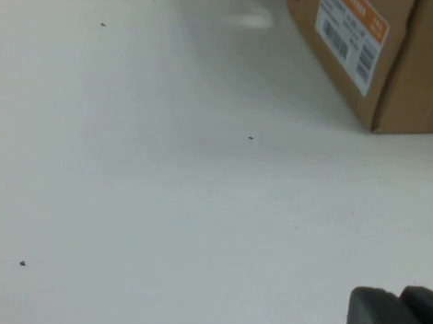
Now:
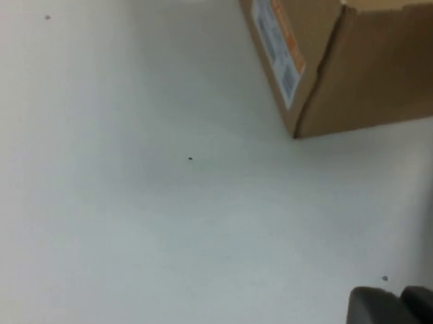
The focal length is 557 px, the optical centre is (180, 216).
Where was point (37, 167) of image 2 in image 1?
[73, 129]
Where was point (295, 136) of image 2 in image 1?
[372, 128]
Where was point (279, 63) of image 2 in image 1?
[353, 51]
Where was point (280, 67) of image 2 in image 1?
[354, 55]
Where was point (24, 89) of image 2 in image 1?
[70, 70]
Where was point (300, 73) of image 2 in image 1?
[382, 40]
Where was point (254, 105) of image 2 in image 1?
[321, 102]
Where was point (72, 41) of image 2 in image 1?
[126, 42]
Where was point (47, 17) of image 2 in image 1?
[102, 25]
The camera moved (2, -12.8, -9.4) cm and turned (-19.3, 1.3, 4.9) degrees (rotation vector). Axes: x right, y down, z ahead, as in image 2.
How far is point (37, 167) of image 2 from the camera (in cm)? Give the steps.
In image 1: (73, 129)
Lens distortion: small
Without the rotation = (73, 129) rotated by (19.3, -1.3, -4.9) degrees = (30, -71)
Parallax in y = -71 - 167 = -238 px
Pixels from centre = -71 - 216 = -287 px
Depth = (focal length * move down - pixels from centre * move ahead) / parallax = (557 * (-12.8) - (-287) * (-9.4)) / (-238) = (-7129.6 - 2697.8) / (-238) = -9827.4 / (-238) = 41.3 cm
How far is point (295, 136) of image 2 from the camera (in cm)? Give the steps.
In image 1: (372, 128)
Lens distortion: small
Without the rotation = (372, 128) rotated by (19.3, -1.3, -4.9) degrees = (363, -100)
Parallax in y = -100 - 136 = -236 px
Pixels from centre = -100 - 216 = -316 px
Depth = (focal length * move down - pixels from centre * move ahead) / parallax = (557 * (-12.8) - (-316) * (-9.4)) / (-236) = (-7129.6 - 2970.4) / (-236) = -10100 / (-236) = 42.8 cm
